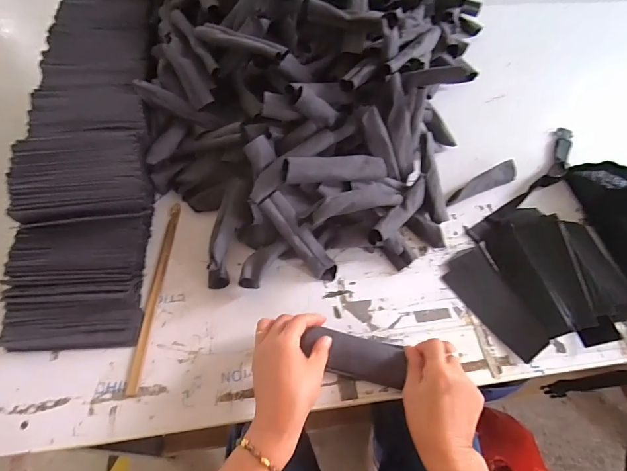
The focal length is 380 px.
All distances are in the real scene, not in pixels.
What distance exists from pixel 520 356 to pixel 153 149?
583mm

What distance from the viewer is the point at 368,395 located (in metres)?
0.456

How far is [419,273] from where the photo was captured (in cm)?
54.5

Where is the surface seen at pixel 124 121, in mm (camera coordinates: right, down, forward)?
(-275, -165, 546)

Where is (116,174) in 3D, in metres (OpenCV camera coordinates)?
(-0.265, -0.082, 0.506)

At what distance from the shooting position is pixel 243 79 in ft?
1.920

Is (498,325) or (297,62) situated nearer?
(498,325)

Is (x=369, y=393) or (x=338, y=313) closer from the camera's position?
(x=369, y=393)

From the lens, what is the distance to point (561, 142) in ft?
2.291

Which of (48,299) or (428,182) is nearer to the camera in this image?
(48,299)

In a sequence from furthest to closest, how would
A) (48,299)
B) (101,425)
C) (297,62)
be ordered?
1. (297,62)
2. (48,299)
3. (101,425)

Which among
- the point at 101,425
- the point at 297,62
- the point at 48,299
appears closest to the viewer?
the point at 101,425

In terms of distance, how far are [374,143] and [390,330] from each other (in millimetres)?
265

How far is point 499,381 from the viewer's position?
475 mm

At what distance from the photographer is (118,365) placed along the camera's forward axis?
1.493 feet

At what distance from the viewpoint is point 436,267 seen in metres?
0.553

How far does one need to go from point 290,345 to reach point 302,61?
1.420ft

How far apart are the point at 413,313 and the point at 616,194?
0.401m

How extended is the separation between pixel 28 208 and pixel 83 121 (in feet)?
0.491

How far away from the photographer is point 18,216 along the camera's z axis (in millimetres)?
465

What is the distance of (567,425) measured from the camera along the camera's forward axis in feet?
3.760

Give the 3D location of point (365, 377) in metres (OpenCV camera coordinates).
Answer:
(0.064, 0.174, 0.462)

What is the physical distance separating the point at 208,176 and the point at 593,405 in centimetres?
143.6
